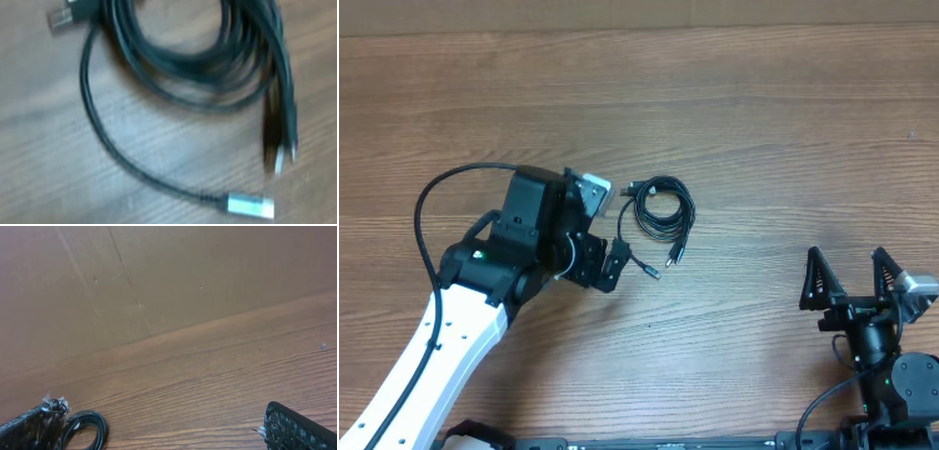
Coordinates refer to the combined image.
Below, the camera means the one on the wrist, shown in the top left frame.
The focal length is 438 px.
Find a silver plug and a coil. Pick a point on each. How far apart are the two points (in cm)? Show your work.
Silver plug: pixel (250, 205), depth ~ 25.6 cm
Coil: pixel (196, 14), depth ~ 26.8 cm
Offset across the image ~ 12.1 cm
Depth offset = 26.8 - 25.6 = 1.2 cm
Straight-line distance = sqrt(offset across the image**2 + depth offset**2) = sqrt(12.1**2 + 1.2**2) = 12.2 cm
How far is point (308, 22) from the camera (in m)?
0.282
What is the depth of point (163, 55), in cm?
24.3
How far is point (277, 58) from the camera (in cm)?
25.2
